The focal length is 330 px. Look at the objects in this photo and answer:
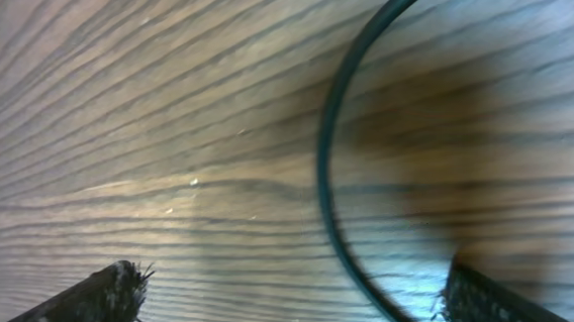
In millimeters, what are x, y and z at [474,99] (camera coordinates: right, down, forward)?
(49, -16, 84)

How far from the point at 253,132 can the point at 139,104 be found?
0.048 meters

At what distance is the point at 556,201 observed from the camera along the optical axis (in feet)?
0.270

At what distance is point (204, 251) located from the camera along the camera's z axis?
5.23 inches

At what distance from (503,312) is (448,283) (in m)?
0.027

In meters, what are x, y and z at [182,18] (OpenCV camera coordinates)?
(-0.035, -0.048, 0.110)

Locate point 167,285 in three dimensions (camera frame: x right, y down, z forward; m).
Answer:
(-0.053, 0.055, 0.146)

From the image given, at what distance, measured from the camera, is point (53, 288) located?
182mm

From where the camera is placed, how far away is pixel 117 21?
0.120 meters

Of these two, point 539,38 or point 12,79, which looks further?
point 12,79

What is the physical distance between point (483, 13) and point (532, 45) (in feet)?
0.045

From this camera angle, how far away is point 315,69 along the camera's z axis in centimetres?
9.7

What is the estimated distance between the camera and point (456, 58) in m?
0.083

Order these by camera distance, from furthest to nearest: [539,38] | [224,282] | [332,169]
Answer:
1. [224,282]
2. [332,169]
3. [539,38]

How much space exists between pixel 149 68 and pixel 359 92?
7.7 cm

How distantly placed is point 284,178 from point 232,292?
0.056 meters

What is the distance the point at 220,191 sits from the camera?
0.400 ft

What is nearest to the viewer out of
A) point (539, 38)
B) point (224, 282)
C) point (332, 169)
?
point (539, 38)

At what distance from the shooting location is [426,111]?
0.291 ft

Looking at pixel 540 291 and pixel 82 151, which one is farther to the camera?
pixel 82 151

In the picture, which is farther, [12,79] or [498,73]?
[12,79]

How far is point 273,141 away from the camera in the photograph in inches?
4.28

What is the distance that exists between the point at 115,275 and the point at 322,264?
0.209 ft
